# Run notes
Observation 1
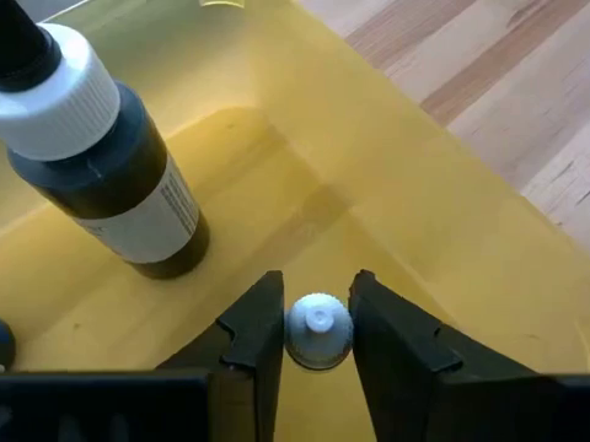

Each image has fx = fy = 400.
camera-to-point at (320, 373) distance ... 0.15 m
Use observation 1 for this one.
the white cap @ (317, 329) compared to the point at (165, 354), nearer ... the white cap @ (317, 329)
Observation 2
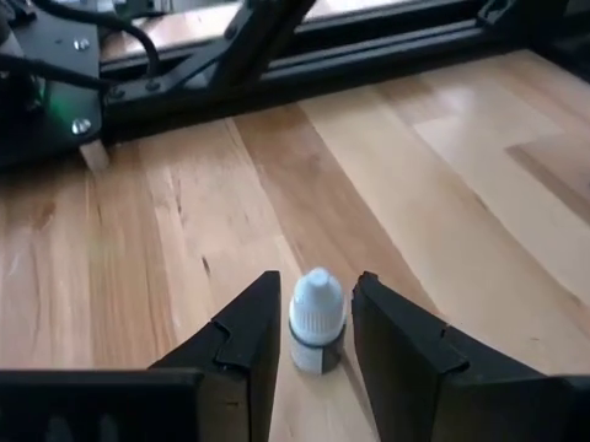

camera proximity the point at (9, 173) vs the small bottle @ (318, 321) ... the small bottle @ (318, 321)
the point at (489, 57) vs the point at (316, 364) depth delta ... 0.16 m
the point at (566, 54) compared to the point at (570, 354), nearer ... the point at (570, 354)
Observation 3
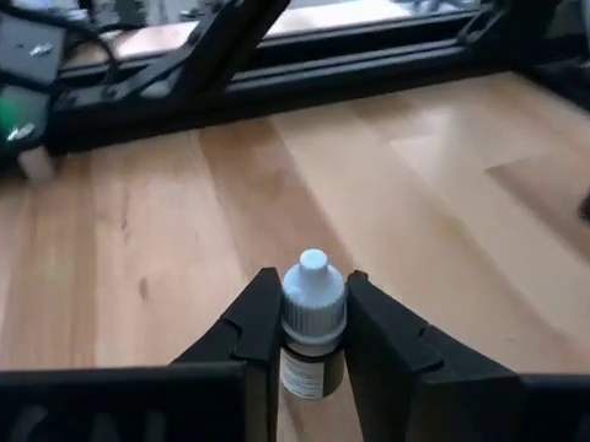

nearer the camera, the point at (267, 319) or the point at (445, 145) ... the point at (267, 319)
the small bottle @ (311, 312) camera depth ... 0.09 m
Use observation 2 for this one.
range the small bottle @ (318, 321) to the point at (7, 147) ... 0.19 m
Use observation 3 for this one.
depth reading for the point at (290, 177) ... 0.20 m
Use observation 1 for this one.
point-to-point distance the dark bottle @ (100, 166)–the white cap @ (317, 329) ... 0.07 m
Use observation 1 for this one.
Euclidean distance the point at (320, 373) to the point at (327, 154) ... 0.10 m
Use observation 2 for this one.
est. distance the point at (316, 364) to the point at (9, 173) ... 0.21 m
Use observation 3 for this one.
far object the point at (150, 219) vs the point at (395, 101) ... the point at (395, 101)
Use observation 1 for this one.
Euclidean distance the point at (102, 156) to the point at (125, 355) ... 0.09 m
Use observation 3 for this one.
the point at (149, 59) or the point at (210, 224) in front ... the point at (210, 224)
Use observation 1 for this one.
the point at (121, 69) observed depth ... 0.17 m
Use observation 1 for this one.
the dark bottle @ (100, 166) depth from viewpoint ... 0.10 m
